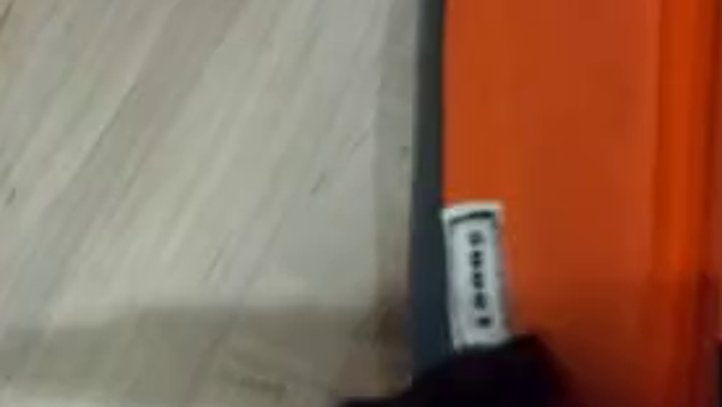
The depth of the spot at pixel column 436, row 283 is 10.1 in.
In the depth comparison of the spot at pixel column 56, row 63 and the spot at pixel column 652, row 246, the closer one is the spot at pixel column 652, row 246.
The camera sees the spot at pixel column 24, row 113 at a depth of 10.6 in.
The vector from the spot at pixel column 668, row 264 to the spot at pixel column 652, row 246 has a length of 0.2 in.
